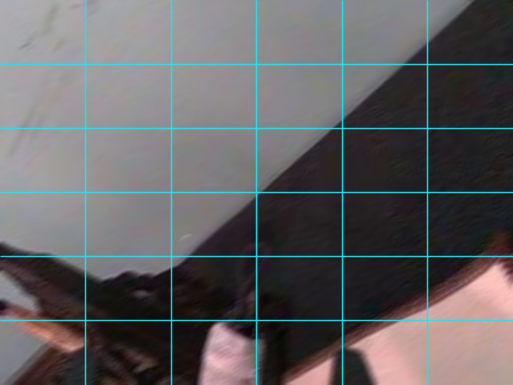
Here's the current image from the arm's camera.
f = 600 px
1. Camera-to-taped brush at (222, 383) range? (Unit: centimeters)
13.9 cm.
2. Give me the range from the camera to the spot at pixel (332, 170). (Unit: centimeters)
36.0 cm.
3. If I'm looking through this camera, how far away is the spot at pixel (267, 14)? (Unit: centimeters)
33.8 cm.
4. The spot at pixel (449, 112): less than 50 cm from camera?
Yes.
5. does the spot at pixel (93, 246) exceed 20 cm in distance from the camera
Yes.
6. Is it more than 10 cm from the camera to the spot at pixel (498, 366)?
Yes.
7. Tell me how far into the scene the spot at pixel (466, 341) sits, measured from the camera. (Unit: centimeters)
22.4 cm.
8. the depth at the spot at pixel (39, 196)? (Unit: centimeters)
44.8 cm.
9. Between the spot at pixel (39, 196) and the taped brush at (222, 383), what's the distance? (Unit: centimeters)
35.0 cm.
